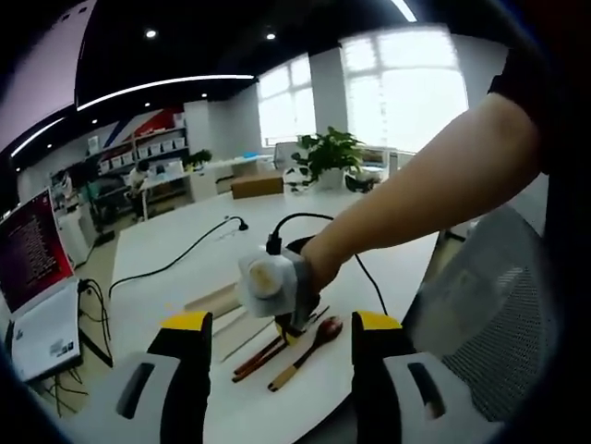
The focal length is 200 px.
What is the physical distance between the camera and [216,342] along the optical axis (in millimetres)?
290

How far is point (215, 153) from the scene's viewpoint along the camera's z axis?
4.91 m

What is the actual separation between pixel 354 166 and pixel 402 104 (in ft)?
5.22

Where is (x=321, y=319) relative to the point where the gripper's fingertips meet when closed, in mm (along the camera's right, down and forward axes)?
(66, 125, 208)

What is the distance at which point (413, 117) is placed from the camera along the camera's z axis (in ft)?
5.51

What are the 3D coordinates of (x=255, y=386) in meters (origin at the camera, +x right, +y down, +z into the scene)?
(-0.048, 0.240, 0.217)

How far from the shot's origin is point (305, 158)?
1065 millimetres

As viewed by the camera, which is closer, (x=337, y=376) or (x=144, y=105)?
(x=337, y=376)

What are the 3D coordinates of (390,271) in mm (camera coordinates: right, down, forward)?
(253, 114, 428)

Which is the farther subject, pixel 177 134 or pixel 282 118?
pixel 177 134

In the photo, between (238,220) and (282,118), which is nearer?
(238,220)

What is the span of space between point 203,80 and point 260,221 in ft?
15.99

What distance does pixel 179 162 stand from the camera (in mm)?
2751

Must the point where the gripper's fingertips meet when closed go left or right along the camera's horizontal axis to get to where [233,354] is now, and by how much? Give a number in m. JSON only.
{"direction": "left", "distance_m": 0.090}

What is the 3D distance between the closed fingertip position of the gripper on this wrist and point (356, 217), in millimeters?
124

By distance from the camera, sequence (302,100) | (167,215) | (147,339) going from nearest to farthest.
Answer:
(147,339), (167,215), (302,100)

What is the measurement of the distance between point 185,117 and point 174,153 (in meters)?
1.03

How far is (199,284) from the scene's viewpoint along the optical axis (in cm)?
44.2

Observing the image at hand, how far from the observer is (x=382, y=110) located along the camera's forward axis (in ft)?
6.36

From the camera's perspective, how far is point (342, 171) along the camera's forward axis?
1057mm

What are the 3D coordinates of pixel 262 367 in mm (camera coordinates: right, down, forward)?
(-39, 224, 248)

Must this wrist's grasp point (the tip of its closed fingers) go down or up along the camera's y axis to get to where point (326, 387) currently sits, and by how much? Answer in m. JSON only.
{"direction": "down", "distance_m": 0.185}

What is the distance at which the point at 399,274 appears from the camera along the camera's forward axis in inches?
16.22

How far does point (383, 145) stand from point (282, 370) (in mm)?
2582

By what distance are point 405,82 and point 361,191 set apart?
1.83 meters

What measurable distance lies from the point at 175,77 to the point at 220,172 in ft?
8.88

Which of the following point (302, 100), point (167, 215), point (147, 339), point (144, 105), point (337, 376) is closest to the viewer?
point (337, 376)
